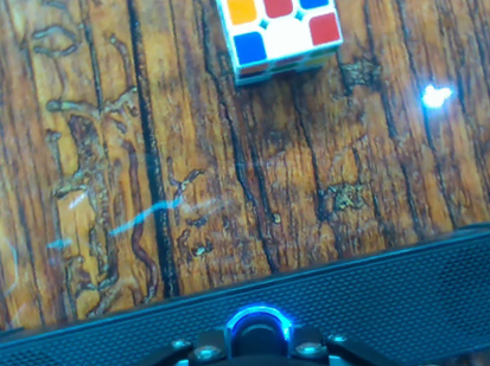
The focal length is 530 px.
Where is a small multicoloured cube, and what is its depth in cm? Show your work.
Location: (277, 24)
Endpoints: (226, 34), (335, 7)
Apparent size = sqrt((335 - 226)^2 + (34 - 7)^2) = 112 px
Real size ≈ 5.6 cm
Distance from the camera = focal length * real size / apparent size = 530 * 5.6 / 112 = 26.5 cm
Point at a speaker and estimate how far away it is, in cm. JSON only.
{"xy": [455, 282], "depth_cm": 28.1}
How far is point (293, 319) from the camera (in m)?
0.27
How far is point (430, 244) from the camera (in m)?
0.28
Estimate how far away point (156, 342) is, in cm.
26.7
